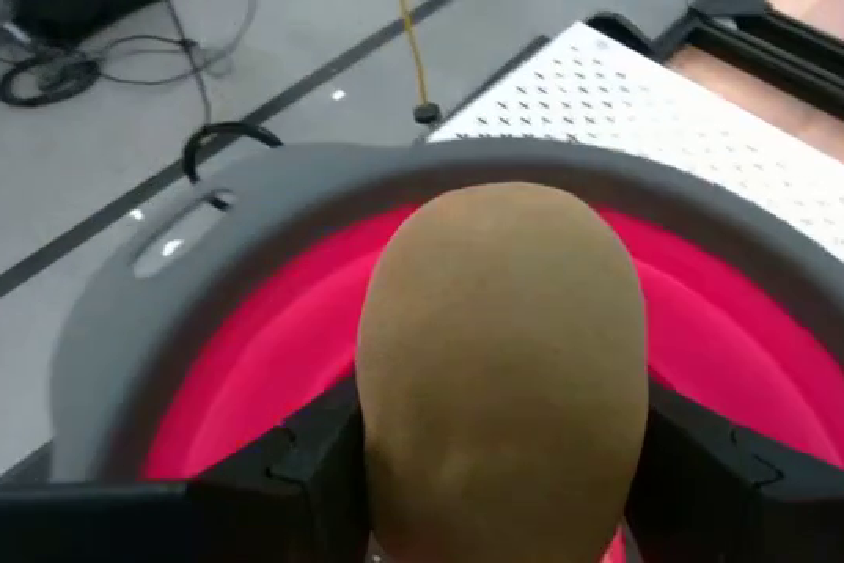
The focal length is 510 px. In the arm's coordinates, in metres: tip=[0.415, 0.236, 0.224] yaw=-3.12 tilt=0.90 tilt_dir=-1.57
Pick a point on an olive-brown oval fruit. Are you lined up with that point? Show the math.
Olive-brown oval fruit: at (502, 354)
Spot straight below the gripper: (488, 377)
Gap right in the picture: about -0.001 m
Gap up in the picture: about -0.012 m, ignoring height (the point only appears above the landing spot because of the viewpoint)
Picture right, in the arm's axes = (cos(yaw), sin(yaw)) = (cos(-3.12), sin(-3.12)) = (-1.000, -0.022)
Picture up, in the arm's axes = (-sin(yaw), cos(yaw)) = (0.022, -1.000)
Move = gap right * picture right + gap up * picture up = -0.001 * (-1.000, -0.022) + (-0.012) * (0.022, -1.000) = (0.001, 0.012) m
Goal = tip + move = (0.415, 0.236) + (0.001, 0.012) = (0.416, 0.248) m
Length of the move = sqrt(0.001^2 + 0.012^2) = 0.012 m
Lined up (within 0.02 m)? 0.012 < 0.02, so yes
